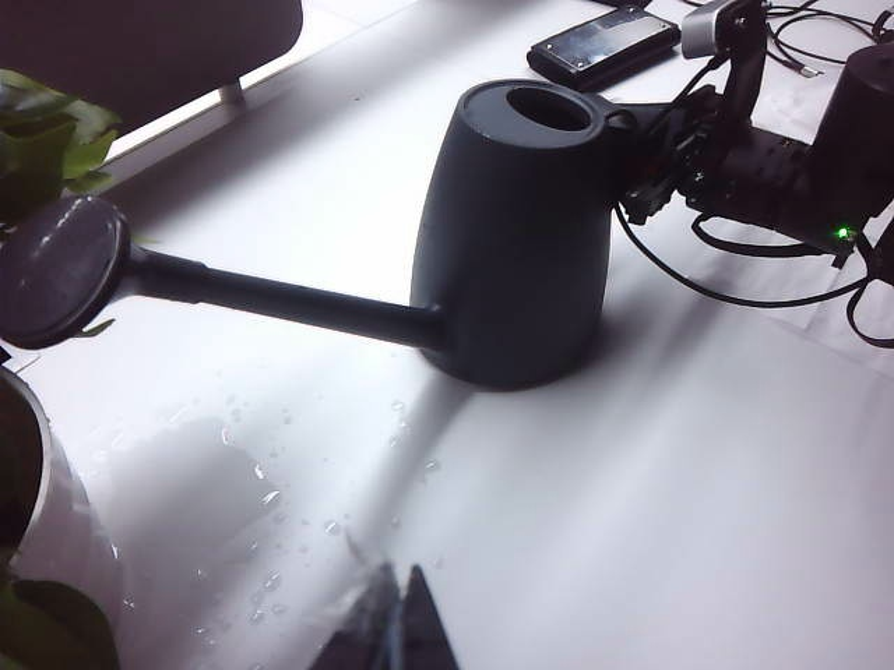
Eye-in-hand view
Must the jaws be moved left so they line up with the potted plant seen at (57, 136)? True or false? true
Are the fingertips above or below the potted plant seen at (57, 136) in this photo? below
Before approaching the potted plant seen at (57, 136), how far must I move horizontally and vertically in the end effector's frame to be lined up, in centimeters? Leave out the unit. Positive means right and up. (-13.9, 3.1)
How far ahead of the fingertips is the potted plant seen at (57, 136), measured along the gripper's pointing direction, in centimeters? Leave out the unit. 17.2
